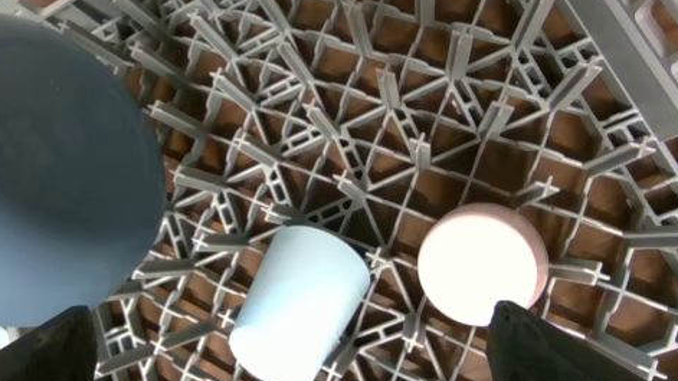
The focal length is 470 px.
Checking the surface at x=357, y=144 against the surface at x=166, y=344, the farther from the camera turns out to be the surface at x=357, y=144.
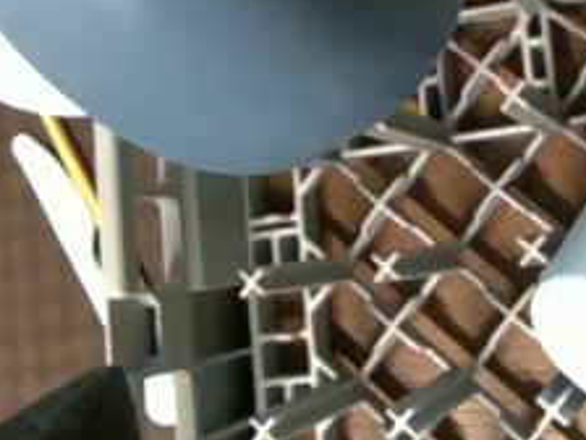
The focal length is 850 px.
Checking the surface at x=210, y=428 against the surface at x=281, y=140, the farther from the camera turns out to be the surface at x=210, y=428.
